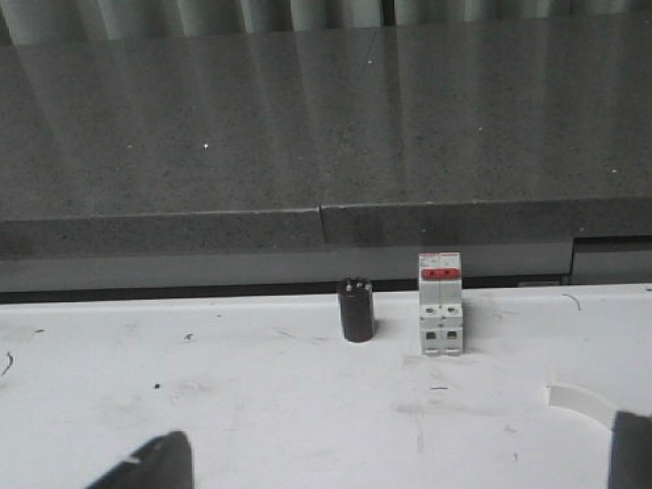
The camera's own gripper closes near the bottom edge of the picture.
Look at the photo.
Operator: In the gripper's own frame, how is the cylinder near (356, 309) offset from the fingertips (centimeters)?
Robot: 3.8 to the left / 12.8 down / 41.1 forward
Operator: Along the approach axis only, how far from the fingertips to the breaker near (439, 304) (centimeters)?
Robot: 39.6
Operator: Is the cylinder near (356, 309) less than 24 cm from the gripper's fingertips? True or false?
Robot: False.
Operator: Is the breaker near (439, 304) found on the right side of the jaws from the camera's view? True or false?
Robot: True.
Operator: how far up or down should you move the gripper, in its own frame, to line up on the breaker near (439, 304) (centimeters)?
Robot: 11.7 down
